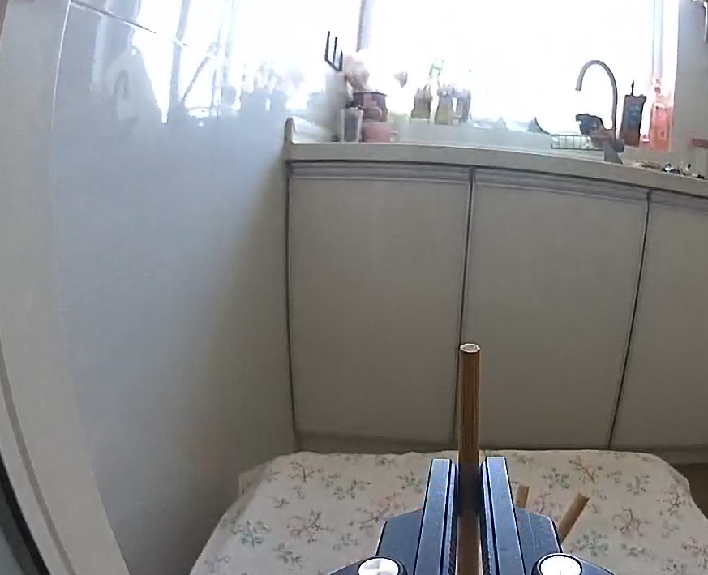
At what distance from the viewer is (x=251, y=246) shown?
3.081 ft

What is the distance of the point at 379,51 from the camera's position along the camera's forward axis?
166.1 cm

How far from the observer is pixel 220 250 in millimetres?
813

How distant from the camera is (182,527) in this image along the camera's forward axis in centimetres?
65.6

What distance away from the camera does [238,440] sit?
0.893 m

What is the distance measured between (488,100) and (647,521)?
1416mm

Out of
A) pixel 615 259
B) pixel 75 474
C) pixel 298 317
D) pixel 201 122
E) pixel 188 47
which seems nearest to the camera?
pixel 75 474

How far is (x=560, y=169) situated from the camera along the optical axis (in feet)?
3.226

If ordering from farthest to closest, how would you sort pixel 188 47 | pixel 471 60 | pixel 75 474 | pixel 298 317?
pixel 471 60, pixel 298 317, pixel 188 47, pixel 75 474

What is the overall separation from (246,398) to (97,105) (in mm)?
629

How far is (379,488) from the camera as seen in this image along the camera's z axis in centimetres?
61.9

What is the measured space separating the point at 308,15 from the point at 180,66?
23.83 inches

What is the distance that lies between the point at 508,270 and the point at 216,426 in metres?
0.682

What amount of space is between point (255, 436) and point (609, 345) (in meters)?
0.818

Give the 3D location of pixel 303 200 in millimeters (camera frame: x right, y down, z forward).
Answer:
(-117, -193, 1112)

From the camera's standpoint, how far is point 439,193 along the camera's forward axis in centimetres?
105.2

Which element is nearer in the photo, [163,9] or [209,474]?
[163,9]

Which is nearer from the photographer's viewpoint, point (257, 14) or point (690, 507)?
point (690, 507)

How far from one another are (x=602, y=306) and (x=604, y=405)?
255 millimetres

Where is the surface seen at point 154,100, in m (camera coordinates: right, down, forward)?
(-0.259, -0.234, 0.564)

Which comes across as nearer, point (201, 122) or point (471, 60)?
point (201, 122)

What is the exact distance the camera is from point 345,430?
1.215 metres

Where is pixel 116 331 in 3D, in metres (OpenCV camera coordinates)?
(-0.280, 0.042, 0.536)
